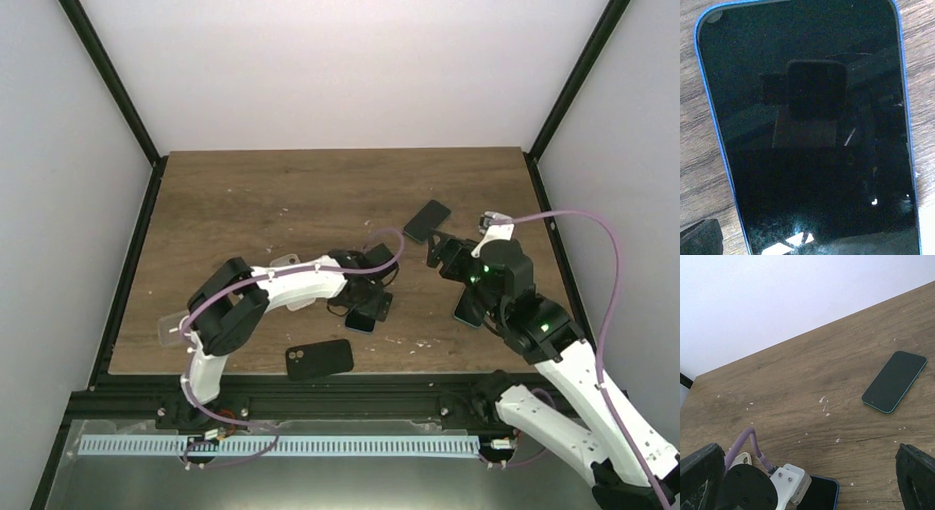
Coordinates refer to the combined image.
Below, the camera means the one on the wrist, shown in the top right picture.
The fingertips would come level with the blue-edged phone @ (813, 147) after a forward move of 1 cm.
